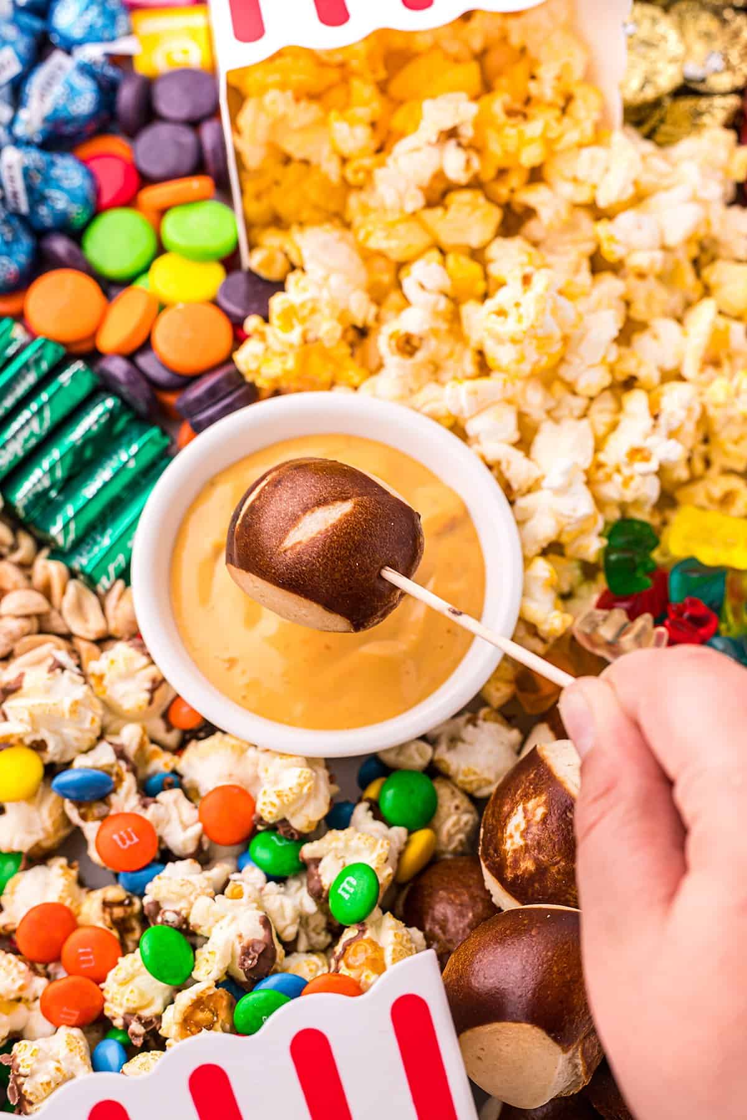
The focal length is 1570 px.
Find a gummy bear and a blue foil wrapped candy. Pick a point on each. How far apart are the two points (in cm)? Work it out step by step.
Gummy bear: at (617, 633), depth ~ 37.4 cm
Blue foil wrapped candy: at (64, 101), depth ~ 40.1 cm
Offset in the image plane ~ 19.2 cm
Depth offset = 40.1 - 37.4 = 2.7 cm
Straight-line distance = sqrt(offset in the image plane**2 + depth offset**2) = sqrt(19.2**2 + 2.7**2) = 19.4 cm
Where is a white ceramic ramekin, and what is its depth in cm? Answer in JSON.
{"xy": [290, 427], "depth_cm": 36.7}
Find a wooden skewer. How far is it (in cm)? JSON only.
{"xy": [479, 628], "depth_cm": 31.7}
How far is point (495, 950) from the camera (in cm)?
31.9
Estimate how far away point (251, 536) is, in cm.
32.3
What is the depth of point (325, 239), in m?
0.385
